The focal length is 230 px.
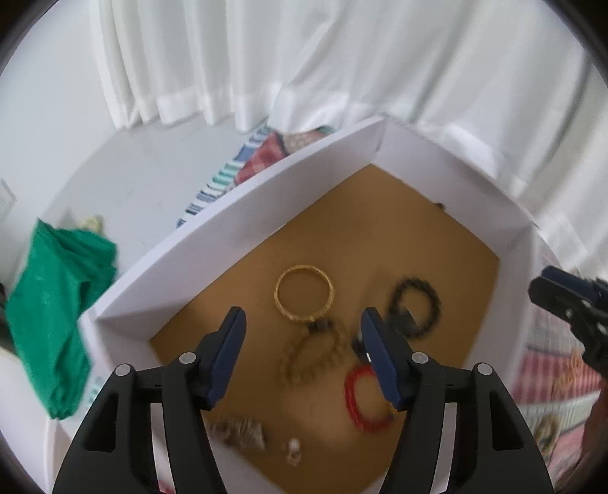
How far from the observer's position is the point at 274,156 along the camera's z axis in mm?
365

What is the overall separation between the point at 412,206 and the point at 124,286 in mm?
378

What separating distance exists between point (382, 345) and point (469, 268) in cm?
28.6

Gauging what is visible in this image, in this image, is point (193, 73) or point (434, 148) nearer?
point (434, 148)

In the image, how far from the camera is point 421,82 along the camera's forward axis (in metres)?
0.283

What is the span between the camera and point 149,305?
0.188 metres

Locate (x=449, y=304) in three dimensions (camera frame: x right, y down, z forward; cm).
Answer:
(18.5, 6.6, 24.8)

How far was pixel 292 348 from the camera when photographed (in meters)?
0.222

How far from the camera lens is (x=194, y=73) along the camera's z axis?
0.395 meters

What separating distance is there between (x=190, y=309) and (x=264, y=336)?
0.296 ft

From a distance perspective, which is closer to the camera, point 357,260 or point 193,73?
point 357,260

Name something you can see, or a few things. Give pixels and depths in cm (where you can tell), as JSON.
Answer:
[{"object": "small pale charm", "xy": [293, 450], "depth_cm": 16.4}, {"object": "box", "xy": [213, 243], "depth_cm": 21.5}, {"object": "green cloth", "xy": [57, 315]}]

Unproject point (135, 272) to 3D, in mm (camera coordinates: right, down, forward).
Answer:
(-140, 18, 160)

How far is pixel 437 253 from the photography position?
286 mm

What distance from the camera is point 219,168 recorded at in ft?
1.254

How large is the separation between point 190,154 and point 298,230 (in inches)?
11.97

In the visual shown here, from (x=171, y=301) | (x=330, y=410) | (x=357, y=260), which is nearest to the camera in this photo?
(x=330, y=410)

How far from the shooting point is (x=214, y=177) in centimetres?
36.4
